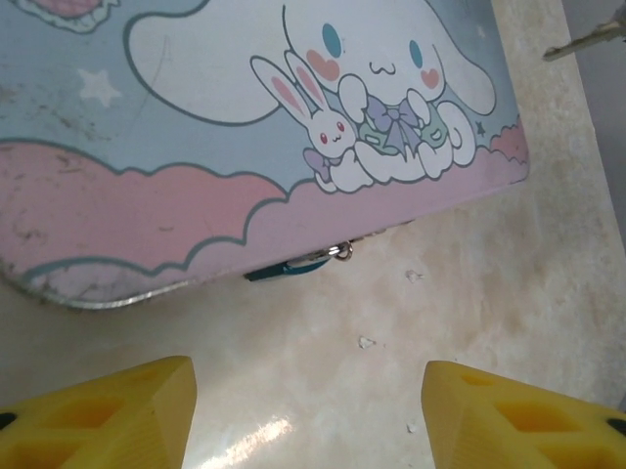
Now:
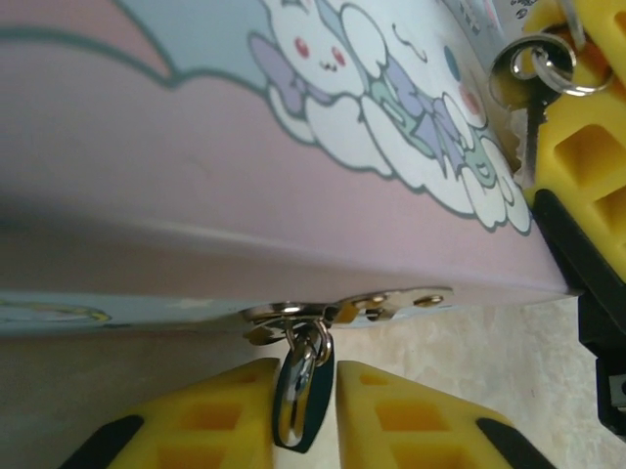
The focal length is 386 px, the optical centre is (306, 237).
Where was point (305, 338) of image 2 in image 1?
moved
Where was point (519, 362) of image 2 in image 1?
[514, 210]
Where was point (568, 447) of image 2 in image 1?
[549, 279]
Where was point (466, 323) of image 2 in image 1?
hidden
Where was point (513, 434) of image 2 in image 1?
on the gripper
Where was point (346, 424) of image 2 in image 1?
on the gripper
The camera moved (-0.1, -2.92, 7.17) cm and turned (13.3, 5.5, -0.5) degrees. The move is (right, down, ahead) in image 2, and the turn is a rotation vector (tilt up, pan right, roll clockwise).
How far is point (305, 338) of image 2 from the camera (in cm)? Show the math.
Same point in image 1: it moved, so can't triangulate
Estimated depth ≈ 7.5 cm
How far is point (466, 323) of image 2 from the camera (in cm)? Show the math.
Same point in image 1: hidden, so can't triangulate
Estimated depth ≈ 21.3 cm
